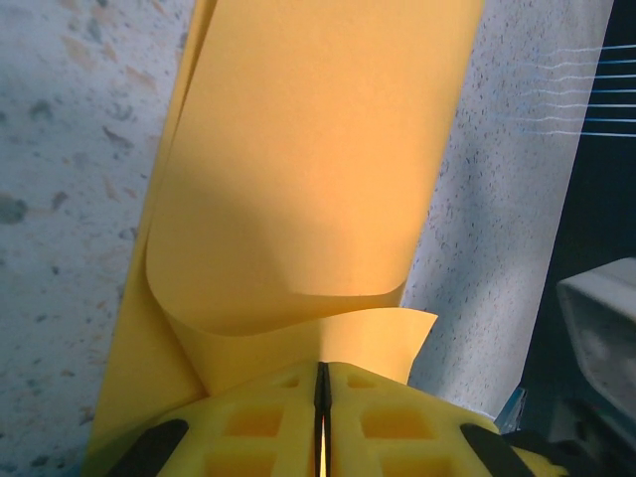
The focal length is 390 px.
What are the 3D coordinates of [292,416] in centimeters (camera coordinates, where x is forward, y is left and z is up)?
(6.4, 0.4, -3.0)

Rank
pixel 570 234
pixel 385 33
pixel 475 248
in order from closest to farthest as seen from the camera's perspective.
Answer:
1. pixel 385 33
2. pixel 475 248
3. pixel 570 234

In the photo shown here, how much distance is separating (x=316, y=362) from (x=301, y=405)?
20 millimetres

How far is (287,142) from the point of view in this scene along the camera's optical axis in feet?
0.241

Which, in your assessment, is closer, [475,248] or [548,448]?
[548,448]

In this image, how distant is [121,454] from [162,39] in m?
0.065

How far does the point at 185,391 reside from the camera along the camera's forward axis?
6.9cm

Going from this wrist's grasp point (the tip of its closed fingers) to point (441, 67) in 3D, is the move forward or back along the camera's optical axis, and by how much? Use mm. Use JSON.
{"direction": "forward", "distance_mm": 20}

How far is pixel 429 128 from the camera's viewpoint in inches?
4.55

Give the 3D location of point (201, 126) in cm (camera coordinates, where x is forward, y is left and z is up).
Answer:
(6.0, 1.8, 1.7)

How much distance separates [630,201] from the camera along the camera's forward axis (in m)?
0.481

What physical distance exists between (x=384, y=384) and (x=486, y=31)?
14.4cm

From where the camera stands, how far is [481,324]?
250mm

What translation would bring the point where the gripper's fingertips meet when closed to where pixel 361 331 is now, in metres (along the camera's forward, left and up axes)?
(0.011, -0.010, 0.009)

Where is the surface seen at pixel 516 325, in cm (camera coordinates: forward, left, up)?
(37.1, -19.1, -8.4)

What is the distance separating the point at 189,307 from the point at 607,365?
4.99 inches

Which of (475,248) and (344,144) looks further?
(475,248)

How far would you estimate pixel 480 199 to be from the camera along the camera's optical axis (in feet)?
0.628

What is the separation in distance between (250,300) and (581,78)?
0.438 m

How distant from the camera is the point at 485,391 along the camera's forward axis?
1.030 feet

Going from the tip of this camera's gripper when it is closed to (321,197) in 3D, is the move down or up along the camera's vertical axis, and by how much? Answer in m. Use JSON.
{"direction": "up", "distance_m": 0.043}

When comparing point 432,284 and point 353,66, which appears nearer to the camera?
point 353,66

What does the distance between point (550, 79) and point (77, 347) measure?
0.309 meters

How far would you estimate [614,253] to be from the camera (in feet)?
1.613

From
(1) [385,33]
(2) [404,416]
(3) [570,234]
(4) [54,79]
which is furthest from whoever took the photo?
(3) [570,234]

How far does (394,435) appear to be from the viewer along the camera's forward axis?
0.067m

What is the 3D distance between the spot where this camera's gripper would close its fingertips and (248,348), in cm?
2.6
